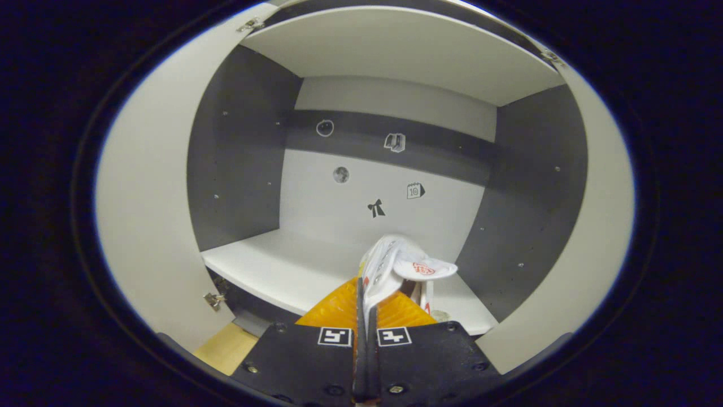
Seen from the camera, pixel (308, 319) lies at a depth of 7.9 centimeters.
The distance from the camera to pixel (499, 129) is 29.1 centimeters.
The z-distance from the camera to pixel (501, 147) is 28.9 centimeters.
